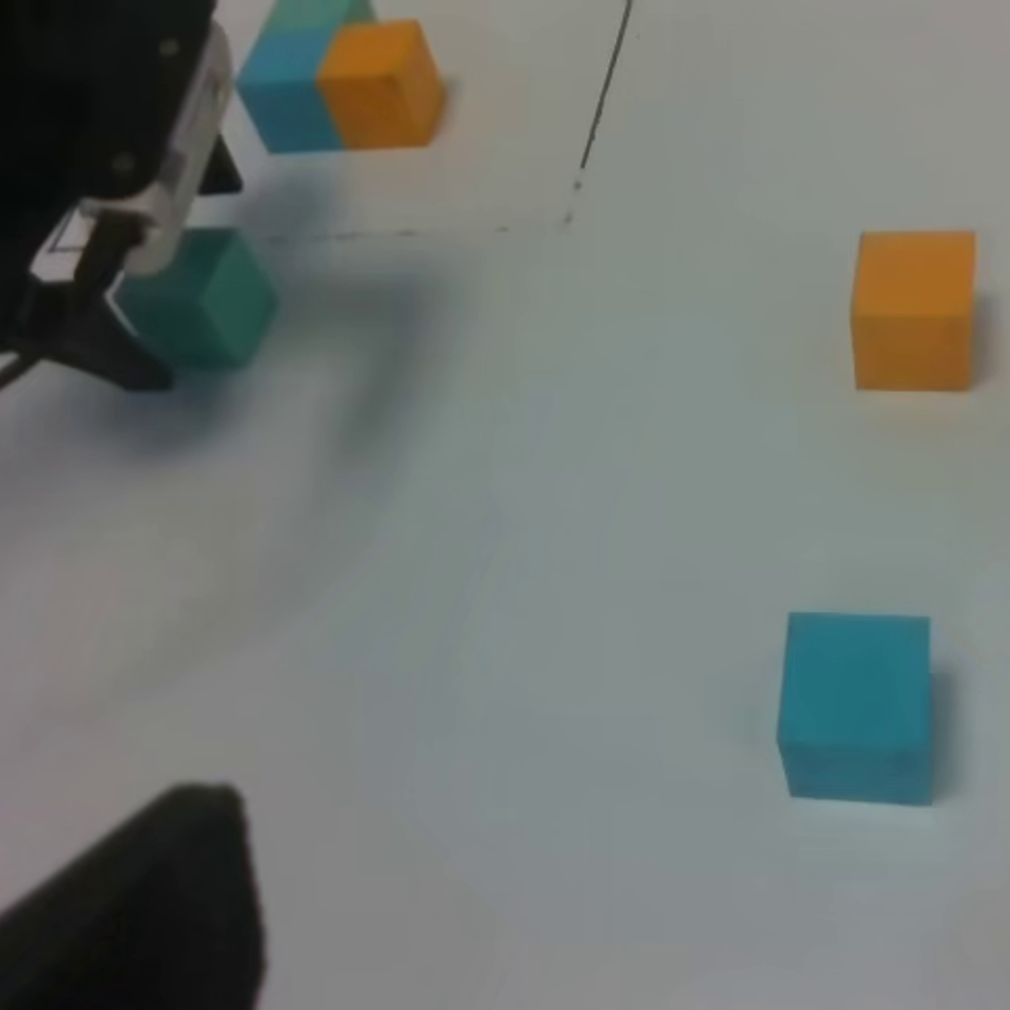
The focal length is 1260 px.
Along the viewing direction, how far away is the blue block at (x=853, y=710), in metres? 0.352 metres
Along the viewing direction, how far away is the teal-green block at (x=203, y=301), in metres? 0.510 metres
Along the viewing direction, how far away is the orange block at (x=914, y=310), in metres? 0.433 metres
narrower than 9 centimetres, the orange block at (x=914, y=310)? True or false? true
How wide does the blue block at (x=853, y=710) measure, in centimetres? 4.2 centimetres
